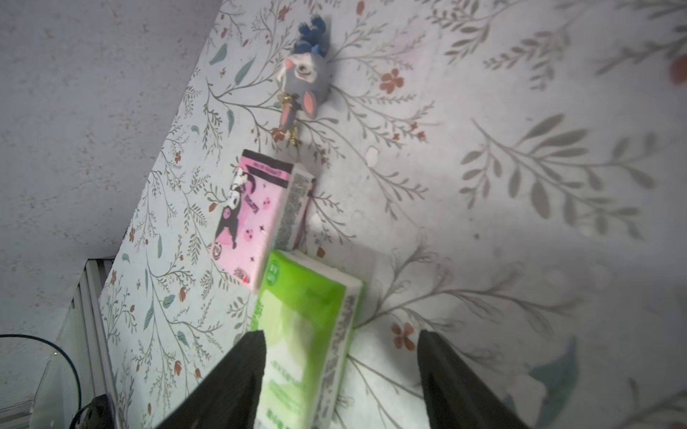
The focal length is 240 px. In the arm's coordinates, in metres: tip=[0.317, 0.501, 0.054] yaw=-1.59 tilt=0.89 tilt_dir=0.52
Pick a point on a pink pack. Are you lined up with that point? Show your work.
Pink pack: pixel (252, 219)
Going straight down, the gripper lands at: (375, 332)
Offset right in the picture ≈ -0.063 m
Offset up in the picture ≈ 0.056 m
Picture right, in the arm's axes = (cos(yaw), sin(yaw)) = (cos(-1.59), sin(-1.59)) = (-0.019, -1.000)
Picture up, in the arm's axes = (-sin(yaw), cos(yaw)) = (1.000, -0.019)
Move = offset right · picture right + offset up · picture up = -0.063 · (-0.019, -1.000) + 0.056 · (1.000, -0.019) = (0.057, 0.062) m
New position = tip + move = (0.317, 0.501) + (0.057, 0.062) = (0.374, 0.563) m
Distance to move = √(0.057² + 0.062²) = 0.084 m
Lined up (within 0.02 m)? 0.084 ≥ 0.02, so no
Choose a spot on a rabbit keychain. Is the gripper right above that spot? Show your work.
Rabbit keychain: pixel (305, 74)
Going straight down, the gripper lands at: (375, 332)
Offset right in the picture ≈ -0.026 m
Offset up in the picture ≈ 0.135 m
Picture right, in the arm's axes = (cos(yaw), sin(yaw)) = (cos(-1.59), sin(-1.59)) = (-0.019, -1.000)
Picture up, in the arm's axes = (-sin(yaw), cos(yaw)) = (1.000, -0.019)
Move = offset right · picture right + offset up · picture up = -0.026 · (-0.019, -1.000) + 0.135 · (1.000, -0.019) = (0.135, 0.023) m
New position = tip + move = (0.317, 0.501) + (0.135, 0.023) = (0.452, 0.524) m
Distance to move = √(0.135² + 0.023²) = 0.137 m
Lined up (within 0.02 m)? 0.137 ≥ 0.02, so no
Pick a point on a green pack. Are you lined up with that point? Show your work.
Green pack: pixel (305, 334)
Going straight down, the gripper lands at: (375, 332)
Offset right in the picture ≈ -0.020 m
Offset up in the picture ≈ 0.002 m
Picture right, in the arm's axes = (cos(yaw), sin(yaw)) = (cos(-1.59), sin(-1.59)) = (-0.019, -1.000)
Picture up, in the arm's axes = (-sin(yaw), cos(yaw)) = (1.000, -0.019)
Move = offset right · picture right + offset up · picture up = -0.020 · (-0.019, -1.000) + 0.002 · (1.000, -0.019) = (0.002, 0.020) m
New position = tip + move = (0.317, 0.501) + (0.002, 0.020) = (0.319, 0.521) m
Distance to move = √(0.002² + 0.020²) = 0.02010 m
Lined up (within 0.02 m)? 0.02010 ≥ 0.02, so no
